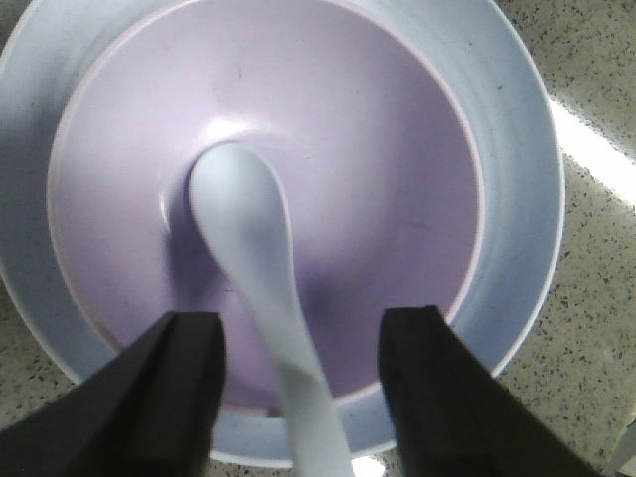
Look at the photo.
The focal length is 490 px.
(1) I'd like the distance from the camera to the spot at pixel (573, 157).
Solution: roughly 0.248m
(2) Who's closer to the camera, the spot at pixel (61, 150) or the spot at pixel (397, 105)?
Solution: the spot at pixel (61, 150)
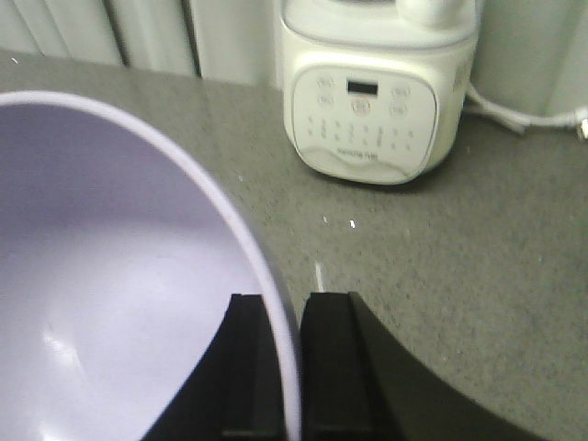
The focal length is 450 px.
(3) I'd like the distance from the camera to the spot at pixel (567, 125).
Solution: roughly 0.583m
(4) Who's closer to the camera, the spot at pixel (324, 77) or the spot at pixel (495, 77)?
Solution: the spot at pixel (324, 77)
